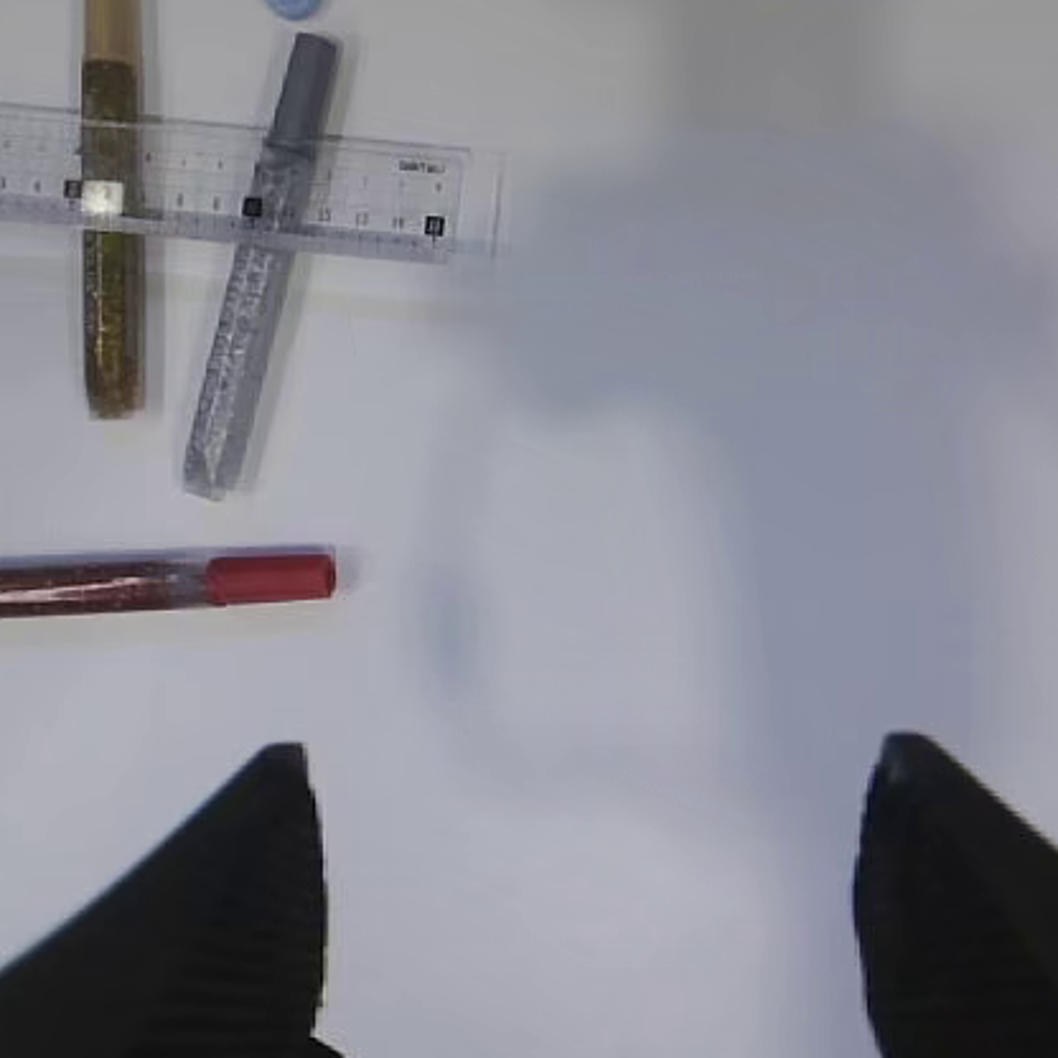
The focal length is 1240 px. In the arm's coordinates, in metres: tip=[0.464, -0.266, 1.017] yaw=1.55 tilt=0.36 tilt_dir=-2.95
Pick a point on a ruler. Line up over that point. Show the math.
Ruler: pixel (186, 186)
Going straight down, the gripper lands at: (636, 539)
Gap right in the picture ≈ -0.126 m
Gap up in the picture ≈ 0.099 m
Picture right, in the arm's axes = (cos(yaw), sin(yaw)) = (cos(1.55), sin(1.55)) = (0.021, 1.000)
Picture up, in the arm's axes = (-sin(yaw), cos(yaw)) = (-1.000, 0.021)
Move = gap right * picture right + gap up * picture up = -0.126 * (0.021, 1.000) + 0.099 * (-1.000, 0.021) = (-0.102, -0.124) m
Target = tip + move = (0.464, -0.266) + (-0.102, -0.124) = (0.362, -0.390) m
Length of the move = sqrt((-0.102)^2 + (-0.124)^2) = 0.161 m
Already lined up (within 0.02 m)? 0.161 >= 0.02, so no
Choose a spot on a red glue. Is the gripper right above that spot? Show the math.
Red glue: pixel (95, 586)
Going straight down, the gripper lands at: (636, 539)
Gap right in the picture ≈ -0.150 m
Gap up in the picture ≈ -0.012 m
Picture right, in the arm's axes = (cos(yaw), sin(yaw)) = (cos(1.55), sin(1.55)) = (0.021, 1.000)
Picture up, in the arm's axes = (-sin(yaw), cos(yaw)) = (-1.000, 0.021)
Move = gap right * picture right + gap up * picture up = -0.150 * (0.021, 1.000) + (-0.012) * (-1.000, 0.021) = (0.009, -0.150) m
Target = tip + move = (0.464, -0.266) + (0.009, -0.150) = (0.473, -0.416) m
Length of the move = sqrt(0.009^2 + (-0.150)^2) = 0.150 m
Lined up (within 0.02 m)? 0.150 >= 0.02, so no
